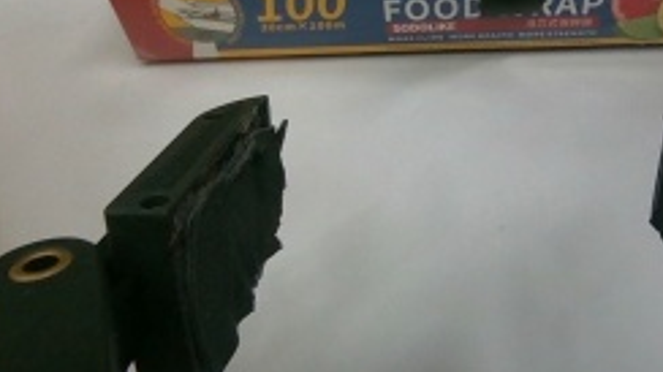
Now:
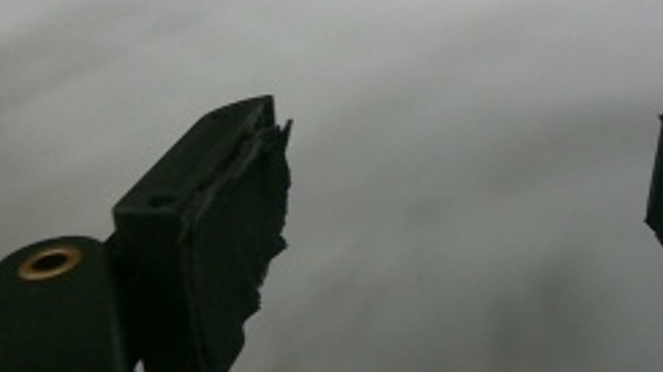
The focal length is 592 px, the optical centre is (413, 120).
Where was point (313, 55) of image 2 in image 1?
hidden
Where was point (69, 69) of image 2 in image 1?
hidden
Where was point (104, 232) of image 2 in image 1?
hidden
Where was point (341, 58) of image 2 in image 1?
hidden
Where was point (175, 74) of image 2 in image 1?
hidden
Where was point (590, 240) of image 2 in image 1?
out of view
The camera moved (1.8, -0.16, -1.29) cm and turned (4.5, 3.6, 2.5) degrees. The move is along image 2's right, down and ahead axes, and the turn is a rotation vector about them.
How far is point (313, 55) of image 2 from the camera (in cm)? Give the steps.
Match in image 1: hidden, so can't triangulate
Estimated depth ≈ 29.7 cm
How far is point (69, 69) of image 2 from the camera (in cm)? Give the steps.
Match in image 1: hidden, so can't triangulate
Estimated depth ≈ 29.6 cm
